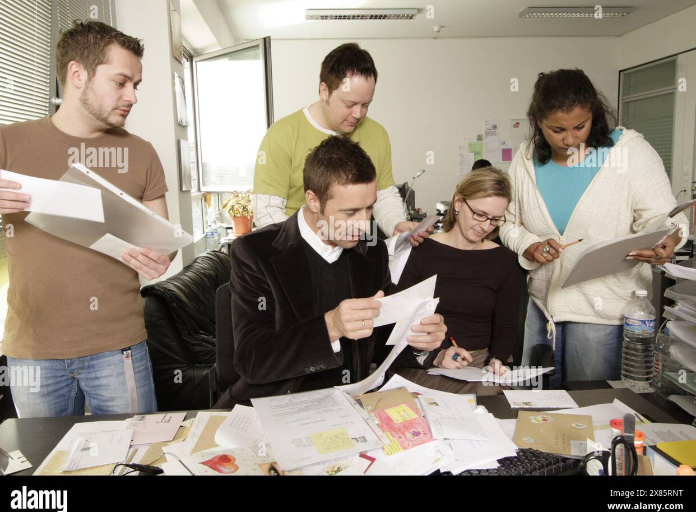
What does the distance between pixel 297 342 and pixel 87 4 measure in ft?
7.40

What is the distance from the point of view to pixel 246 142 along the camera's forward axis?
448 centimetres

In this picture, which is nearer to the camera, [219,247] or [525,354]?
[525,354]

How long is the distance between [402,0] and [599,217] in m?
4.10

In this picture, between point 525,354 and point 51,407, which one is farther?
point 525,354

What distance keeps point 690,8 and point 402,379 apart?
616cm

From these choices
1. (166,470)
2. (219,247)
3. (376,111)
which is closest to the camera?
(166,470)

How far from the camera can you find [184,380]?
2.46 meters

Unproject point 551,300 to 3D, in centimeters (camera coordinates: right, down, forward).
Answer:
(74, 16, 186)

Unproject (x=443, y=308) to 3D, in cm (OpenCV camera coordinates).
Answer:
(37, 21, 201)

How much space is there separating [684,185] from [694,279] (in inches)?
215

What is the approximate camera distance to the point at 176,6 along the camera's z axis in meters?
3.29

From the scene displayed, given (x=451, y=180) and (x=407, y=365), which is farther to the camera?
(x=451, y=180)

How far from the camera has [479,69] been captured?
22.0 ft

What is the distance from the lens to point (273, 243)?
1506 millimetres

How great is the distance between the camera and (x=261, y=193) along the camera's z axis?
1920 millimetres

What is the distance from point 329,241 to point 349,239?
0.09 metres

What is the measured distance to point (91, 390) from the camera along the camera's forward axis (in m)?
1.58

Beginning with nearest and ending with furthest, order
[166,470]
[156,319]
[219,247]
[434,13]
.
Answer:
[166,470], [156,319], [219,247], [434,13]

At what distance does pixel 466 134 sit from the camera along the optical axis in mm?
6813

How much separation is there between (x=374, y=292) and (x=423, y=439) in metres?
0.62

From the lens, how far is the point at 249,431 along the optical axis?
1149mm

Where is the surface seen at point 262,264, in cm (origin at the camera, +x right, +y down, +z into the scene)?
(-24, 3, 146)
